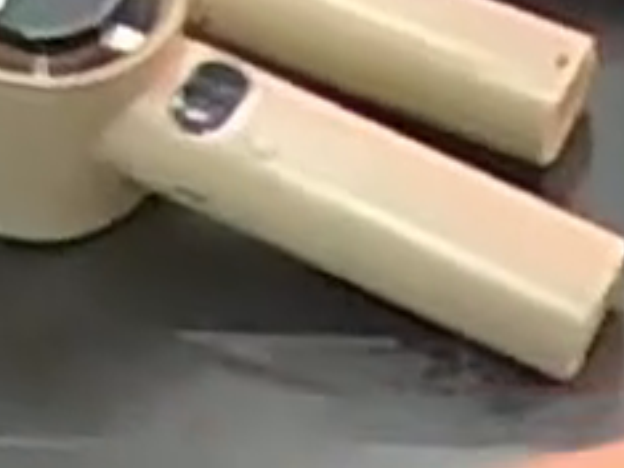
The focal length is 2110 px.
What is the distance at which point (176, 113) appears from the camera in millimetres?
436

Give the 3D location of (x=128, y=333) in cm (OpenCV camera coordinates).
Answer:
(-3.9, 2.1, 45.6)

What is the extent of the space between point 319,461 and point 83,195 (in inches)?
3.04

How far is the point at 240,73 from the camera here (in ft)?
1.467

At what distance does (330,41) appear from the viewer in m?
0.473

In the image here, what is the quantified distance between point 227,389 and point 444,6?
0.101 metres

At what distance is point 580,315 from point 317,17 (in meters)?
0.098

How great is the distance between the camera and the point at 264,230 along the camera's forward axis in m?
0.439

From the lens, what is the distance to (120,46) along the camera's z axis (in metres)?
0.441

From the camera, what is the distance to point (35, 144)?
441 millimetres

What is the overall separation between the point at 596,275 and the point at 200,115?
88 mm

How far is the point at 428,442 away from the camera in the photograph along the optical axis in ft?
1.406

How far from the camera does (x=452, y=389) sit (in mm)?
434

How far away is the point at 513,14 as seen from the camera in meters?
0.474

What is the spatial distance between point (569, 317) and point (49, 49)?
0.118 metres

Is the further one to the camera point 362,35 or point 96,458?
point 362,35

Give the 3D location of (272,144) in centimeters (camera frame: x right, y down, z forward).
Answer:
(-0.8, -1.8, 43.6)

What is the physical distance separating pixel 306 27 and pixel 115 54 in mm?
54

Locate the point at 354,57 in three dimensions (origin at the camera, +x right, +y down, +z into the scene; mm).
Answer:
(9, -40, 474)
